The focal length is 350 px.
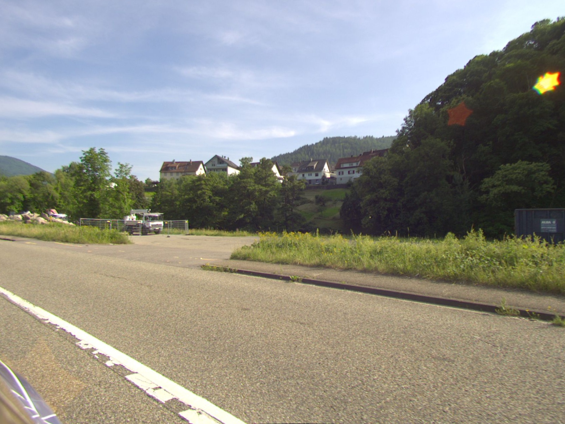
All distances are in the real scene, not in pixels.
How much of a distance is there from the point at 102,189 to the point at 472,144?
7496 cm

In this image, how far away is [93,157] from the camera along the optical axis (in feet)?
219

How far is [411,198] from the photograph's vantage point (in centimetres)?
7345

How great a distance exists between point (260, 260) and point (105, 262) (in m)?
5.67

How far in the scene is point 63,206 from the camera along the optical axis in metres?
65.0

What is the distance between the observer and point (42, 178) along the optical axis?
260ft

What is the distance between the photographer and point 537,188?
57.4 metres

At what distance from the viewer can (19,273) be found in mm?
10154

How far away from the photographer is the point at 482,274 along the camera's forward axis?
6527 millimetres

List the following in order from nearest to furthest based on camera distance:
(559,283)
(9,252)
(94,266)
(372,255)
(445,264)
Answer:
(559,283) < (445,264) < (372,255) < (94,266) < (9,252)

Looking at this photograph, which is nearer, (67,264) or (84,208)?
(67,264)

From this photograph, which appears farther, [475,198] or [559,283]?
[475,198]

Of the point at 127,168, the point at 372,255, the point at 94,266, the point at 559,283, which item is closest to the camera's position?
the point at 559,283

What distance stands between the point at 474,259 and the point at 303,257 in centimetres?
447

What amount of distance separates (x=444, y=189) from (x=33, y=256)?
78286mm

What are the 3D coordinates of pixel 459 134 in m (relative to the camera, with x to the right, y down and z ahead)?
(38.20, -16.14, 74.08)

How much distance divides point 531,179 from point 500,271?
6442 cm

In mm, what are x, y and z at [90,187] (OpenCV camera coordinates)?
(-35423, -4495, 67315)

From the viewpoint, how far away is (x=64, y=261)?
42.9ft

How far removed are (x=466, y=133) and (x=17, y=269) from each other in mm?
78702

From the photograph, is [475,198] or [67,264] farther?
[475,198]

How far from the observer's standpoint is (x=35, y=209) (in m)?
73.4

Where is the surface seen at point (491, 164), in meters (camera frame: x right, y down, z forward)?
(40.86, -9.08, 66.71)
